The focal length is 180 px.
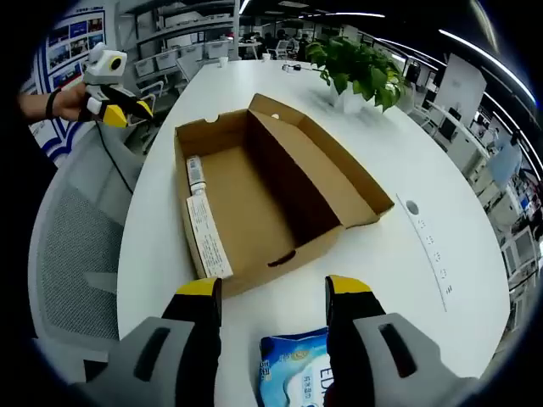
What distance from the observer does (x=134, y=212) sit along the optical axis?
266 mm

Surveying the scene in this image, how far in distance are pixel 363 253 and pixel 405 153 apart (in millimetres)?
419

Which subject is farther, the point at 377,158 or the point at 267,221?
the point at 377,158

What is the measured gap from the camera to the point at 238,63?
111.6 centimetres

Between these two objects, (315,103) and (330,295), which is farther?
(315,103)

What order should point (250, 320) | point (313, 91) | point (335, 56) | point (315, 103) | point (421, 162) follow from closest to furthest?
point (250, 320) < point (335, 56) < point (421, 162) < point (315, 103) < point (313, 91)

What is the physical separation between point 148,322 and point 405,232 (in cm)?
38.4

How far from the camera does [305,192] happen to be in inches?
9.00

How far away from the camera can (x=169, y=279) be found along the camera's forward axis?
207 millimetres

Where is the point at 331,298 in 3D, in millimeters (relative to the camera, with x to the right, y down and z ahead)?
(31, 52, 80)

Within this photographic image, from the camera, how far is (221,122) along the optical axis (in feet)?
1.041

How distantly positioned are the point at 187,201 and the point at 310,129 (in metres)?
0.316

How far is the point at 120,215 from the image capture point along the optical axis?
0.876 feet

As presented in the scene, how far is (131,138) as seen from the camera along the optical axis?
5.691 feet

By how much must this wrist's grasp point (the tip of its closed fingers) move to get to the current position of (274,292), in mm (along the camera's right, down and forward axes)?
(-9, 65, 85)

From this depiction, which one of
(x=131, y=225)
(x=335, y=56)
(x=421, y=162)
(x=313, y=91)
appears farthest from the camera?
(x=313, y=91)

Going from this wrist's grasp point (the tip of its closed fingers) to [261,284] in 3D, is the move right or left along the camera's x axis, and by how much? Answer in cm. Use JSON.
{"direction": "left", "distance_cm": 2.5}

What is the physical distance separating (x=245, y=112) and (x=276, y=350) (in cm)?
38.3

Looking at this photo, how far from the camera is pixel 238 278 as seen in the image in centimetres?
14.5

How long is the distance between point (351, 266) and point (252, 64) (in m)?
1.453

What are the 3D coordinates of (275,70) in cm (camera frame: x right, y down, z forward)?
(1.8, -82.8, 92.5)

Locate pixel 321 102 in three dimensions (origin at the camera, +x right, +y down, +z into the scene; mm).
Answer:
(188, -381, 600)

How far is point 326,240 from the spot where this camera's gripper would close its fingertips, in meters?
0.068

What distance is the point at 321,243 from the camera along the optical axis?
176mm

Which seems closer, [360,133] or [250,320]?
[250,320]

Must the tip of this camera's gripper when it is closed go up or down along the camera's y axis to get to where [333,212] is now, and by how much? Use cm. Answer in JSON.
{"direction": "up", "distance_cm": 4.2}

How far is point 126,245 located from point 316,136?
44.3cm
